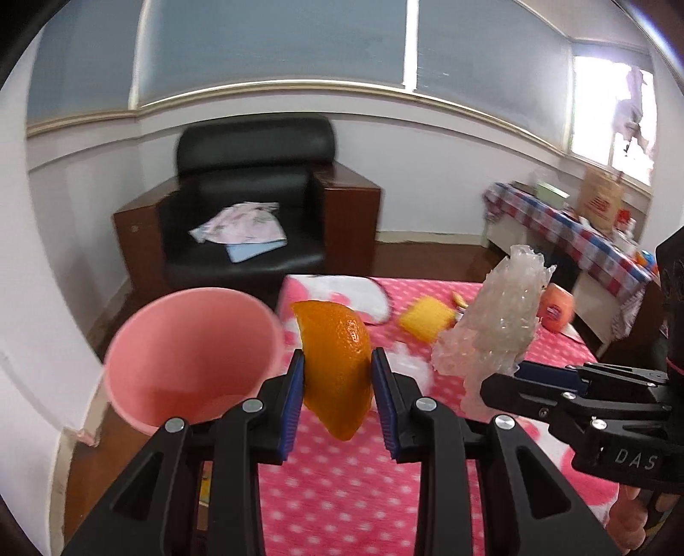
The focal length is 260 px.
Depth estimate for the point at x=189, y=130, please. 987 mm
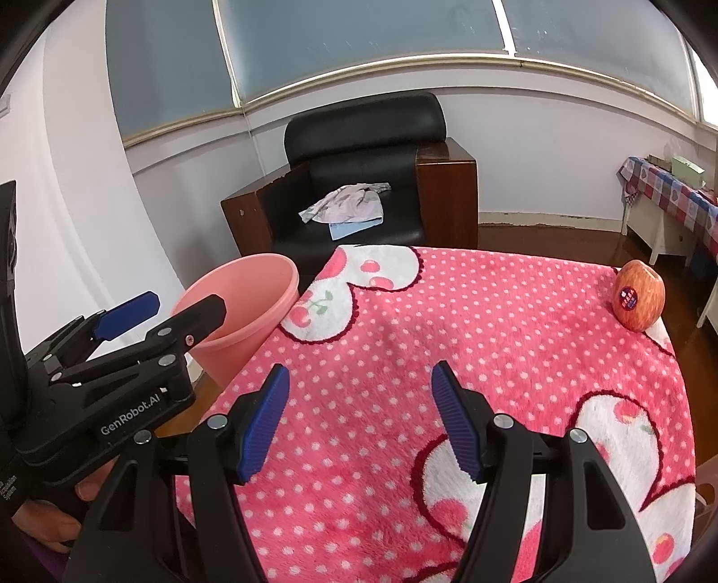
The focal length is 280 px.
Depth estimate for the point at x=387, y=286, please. 370 mm
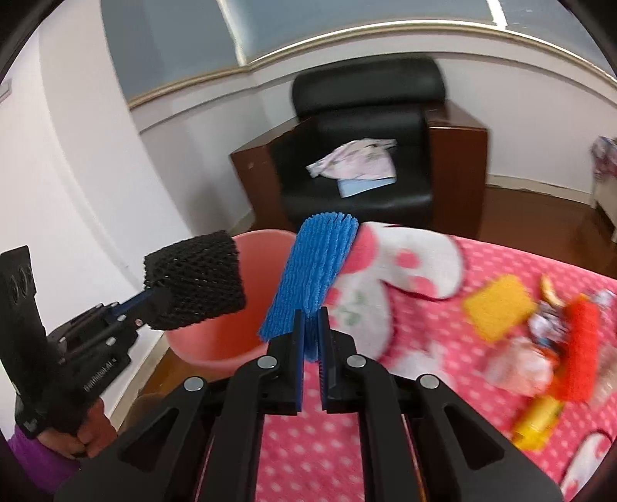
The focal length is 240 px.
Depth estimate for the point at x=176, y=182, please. 1004 mm
